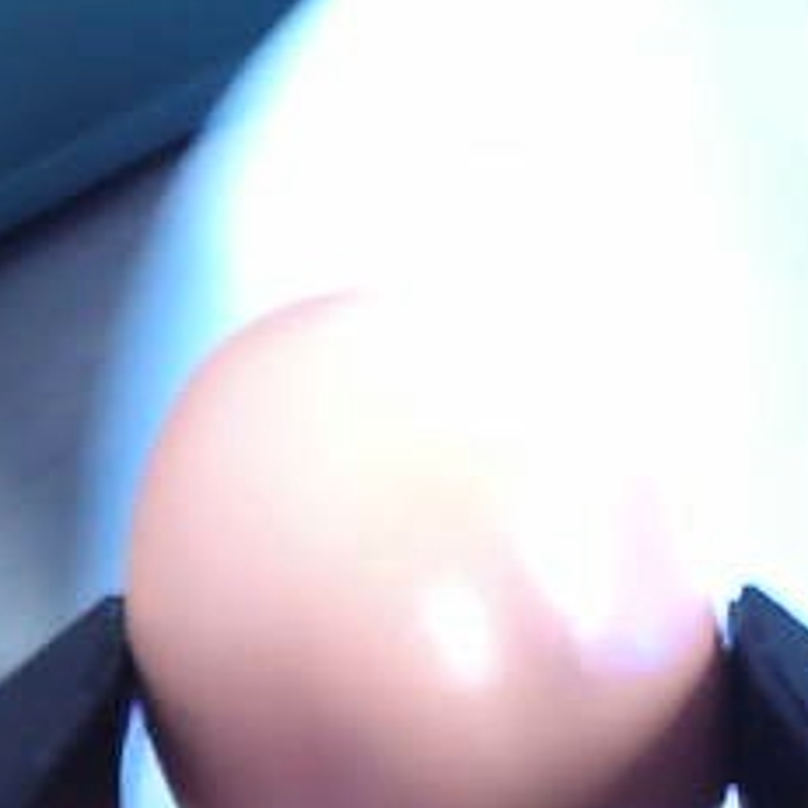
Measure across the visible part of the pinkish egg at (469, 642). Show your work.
True span ≈ 3.9 cm
Edge pixels: (167, 765), (679, 557)
Span in pixels = √((679 − 167)² + (765 − 557)²) = 553 px
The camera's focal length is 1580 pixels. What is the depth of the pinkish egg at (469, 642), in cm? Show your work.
Depth = focal length × true span / span in pixels = 1580 × 3.9 / 553 = 11.1 cm
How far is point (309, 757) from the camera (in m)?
0.107
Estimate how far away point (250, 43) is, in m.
0.405
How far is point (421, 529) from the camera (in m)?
0.106
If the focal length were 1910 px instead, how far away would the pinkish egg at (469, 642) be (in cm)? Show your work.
Depth = focal length × true span / span in pixels = 1910 × 3.9 / 553 = 13.5 cm
